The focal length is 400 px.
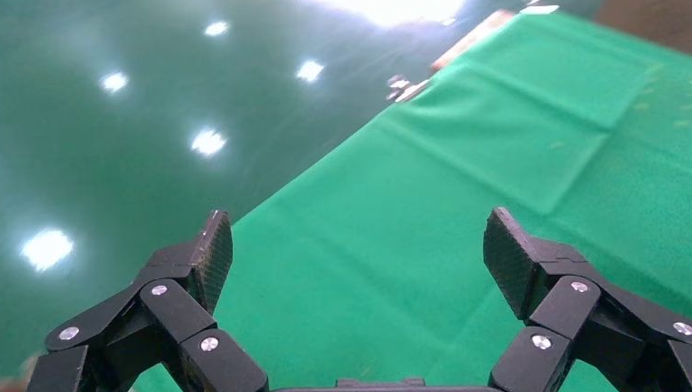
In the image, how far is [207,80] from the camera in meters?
0.722

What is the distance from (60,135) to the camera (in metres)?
0.624

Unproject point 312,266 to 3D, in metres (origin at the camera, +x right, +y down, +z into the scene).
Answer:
(-0.045, 0.093, 0.525)

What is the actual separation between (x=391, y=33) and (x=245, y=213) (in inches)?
20.83

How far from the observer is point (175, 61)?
2.452ft

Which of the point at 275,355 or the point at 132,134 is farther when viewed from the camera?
the point at 132,134

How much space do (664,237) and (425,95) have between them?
425 mm

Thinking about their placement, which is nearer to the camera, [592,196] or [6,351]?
[6,351]

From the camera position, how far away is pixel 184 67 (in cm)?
73.8

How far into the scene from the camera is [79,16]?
2.667ft

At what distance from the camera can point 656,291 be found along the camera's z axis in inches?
20.61

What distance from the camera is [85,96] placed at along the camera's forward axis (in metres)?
0.676

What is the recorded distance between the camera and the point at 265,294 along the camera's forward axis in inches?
19.61

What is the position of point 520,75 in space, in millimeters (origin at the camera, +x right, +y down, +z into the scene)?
(341, -235, 786)

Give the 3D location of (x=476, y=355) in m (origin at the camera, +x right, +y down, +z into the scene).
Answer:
(0.154, 0.189, 0.470)

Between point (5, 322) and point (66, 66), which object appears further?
point (66, 66)

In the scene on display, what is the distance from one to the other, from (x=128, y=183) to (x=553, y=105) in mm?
739

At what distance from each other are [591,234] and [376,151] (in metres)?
0.335

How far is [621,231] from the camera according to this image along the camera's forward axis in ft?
1.897

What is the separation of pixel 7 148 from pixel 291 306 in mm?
522

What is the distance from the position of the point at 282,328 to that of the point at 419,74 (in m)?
0.551
